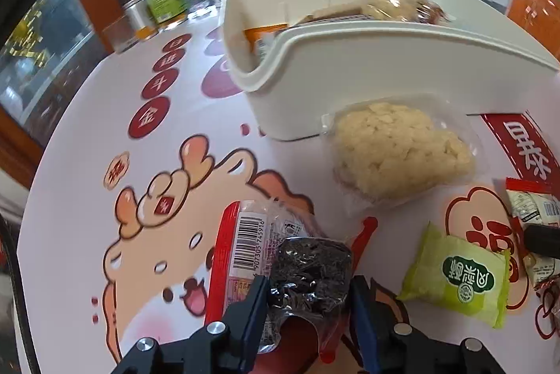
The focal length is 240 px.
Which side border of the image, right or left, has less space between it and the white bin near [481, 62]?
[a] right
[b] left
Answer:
a
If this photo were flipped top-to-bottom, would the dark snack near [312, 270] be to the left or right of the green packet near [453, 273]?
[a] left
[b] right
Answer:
a
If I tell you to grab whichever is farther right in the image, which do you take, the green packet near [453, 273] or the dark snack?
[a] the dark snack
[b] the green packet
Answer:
b
